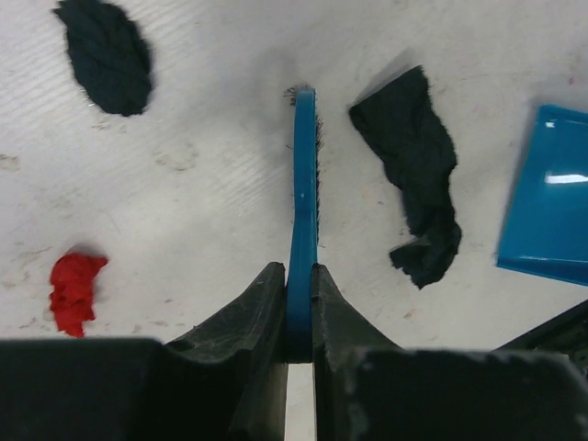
Prompt: Which is nearer in depth, the point at (15, 322) or the point at (27, 159)? Answer in a sentence.
Response: Between the point at (27, 159) and the point at (15, 322), the nearer to the camera turns out to be the point at (27, 159).

Prompt: How far is the point at (15, 322) away from the point at (73, 259)? [cm] Answer in a sentence.
Response: The Euclidean distance from the point at (15, 322) to the point at (73, 259) measures 7.5 cm.

Prompt: Need the closer of the point at (377, 265) and the point at (68, 134) to the camera. Answer in a sentence.
Response: Looking at the point at (377, 265) and the point at (68, 134), what sits nearer the lens is the point at (68, 134).

